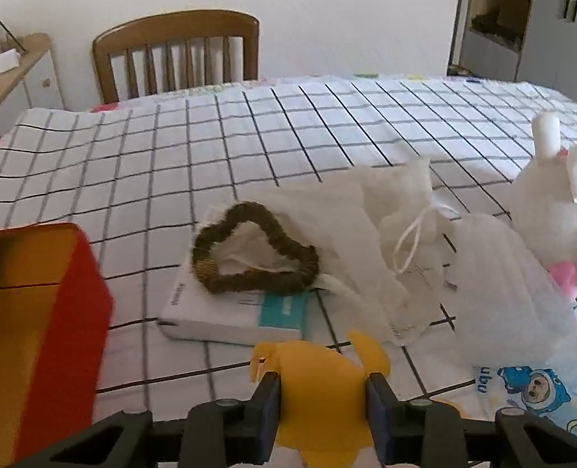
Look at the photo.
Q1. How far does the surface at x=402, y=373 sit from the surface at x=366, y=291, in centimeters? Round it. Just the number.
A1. 5

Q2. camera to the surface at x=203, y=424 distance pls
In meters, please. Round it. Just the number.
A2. 0.09

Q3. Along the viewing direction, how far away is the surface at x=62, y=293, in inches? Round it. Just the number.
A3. 8

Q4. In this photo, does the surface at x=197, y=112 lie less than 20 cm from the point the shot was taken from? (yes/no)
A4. no

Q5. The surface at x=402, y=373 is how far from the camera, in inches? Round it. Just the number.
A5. 9

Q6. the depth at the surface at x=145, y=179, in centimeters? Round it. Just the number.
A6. 40

